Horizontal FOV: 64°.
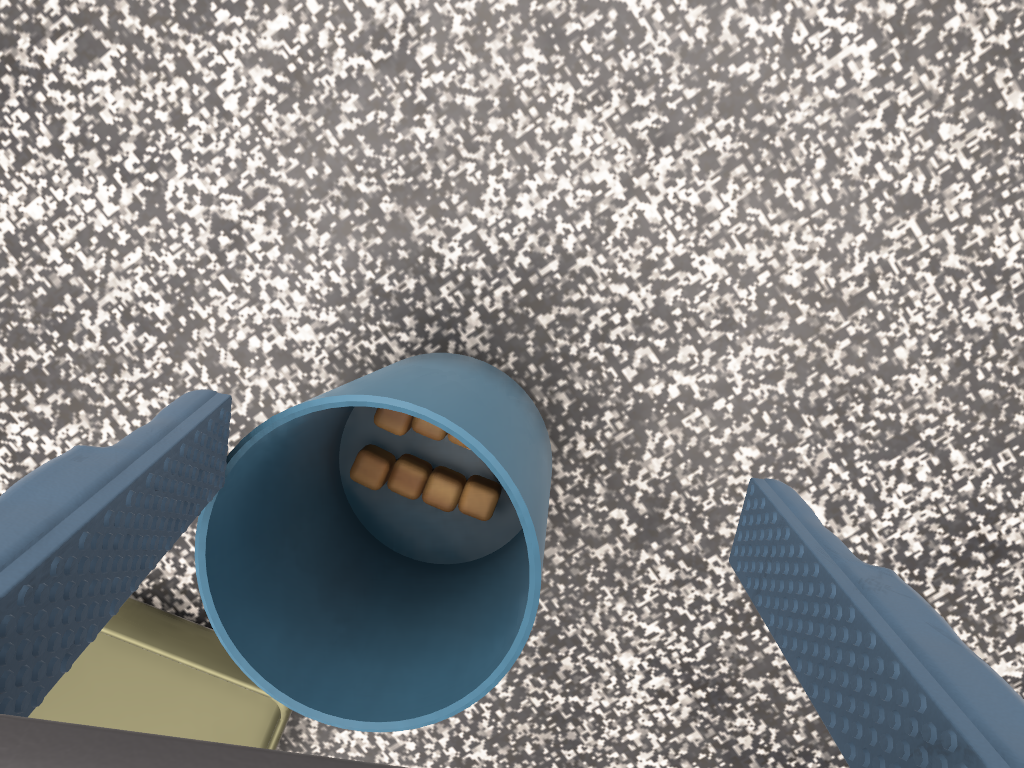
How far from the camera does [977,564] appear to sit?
319mm

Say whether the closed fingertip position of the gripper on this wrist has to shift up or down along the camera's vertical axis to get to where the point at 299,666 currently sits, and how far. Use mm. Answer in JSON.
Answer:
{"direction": "down", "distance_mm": 53}

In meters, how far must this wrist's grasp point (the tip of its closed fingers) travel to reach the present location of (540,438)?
0.070

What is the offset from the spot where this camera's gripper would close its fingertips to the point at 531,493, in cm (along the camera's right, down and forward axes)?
(1.1, 0.4, 0.6)

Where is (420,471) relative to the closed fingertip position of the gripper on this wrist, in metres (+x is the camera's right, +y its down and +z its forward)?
(-0.027, 0.007, 0.086)

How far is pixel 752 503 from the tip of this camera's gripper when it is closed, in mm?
65

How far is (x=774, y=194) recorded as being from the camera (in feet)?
0.952

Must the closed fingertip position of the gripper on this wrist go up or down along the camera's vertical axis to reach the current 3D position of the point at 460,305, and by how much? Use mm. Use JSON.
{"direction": "up", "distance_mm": 53}

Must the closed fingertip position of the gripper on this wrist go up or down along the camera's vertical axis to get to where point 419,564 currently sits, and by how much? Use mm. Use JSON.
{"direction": "down", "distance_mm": 43}

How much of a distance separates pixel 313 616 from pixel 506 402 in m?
0.087

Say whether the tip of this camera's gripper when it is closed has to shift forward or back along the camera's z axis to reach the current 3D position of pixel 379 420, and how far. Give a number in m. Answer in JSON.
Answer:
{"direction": "forward", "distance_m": 0.083}

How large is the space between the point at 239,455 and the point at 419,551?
0.121 metres

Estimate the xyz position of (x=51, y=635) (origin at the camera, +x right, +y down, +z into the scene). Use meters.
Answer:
(-0.068, 0.037, 0.122)

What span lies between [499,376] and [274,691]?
0.126 metres

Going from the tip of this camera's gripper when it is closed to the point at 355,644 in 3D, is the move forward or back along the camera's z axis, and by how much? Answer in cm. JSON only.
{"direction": "forward", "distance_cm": 3.9}

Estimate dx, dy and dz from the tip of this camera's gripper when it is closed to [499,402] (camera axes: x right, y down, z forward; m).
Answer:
(0.002, -0.019, 0.045)

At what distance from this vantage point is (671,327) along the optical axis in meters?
0.302

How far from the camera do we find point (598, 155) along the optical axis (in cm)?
28.9

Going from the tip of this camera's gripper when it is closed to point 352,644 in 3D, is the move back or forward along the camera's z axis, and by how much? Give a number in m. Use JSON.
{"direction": "forward", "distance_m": 0.039}

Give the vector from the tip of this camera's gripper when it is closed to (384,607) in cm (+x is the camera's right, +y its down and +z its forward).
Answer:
(-3.6, 4.9, 6.4)
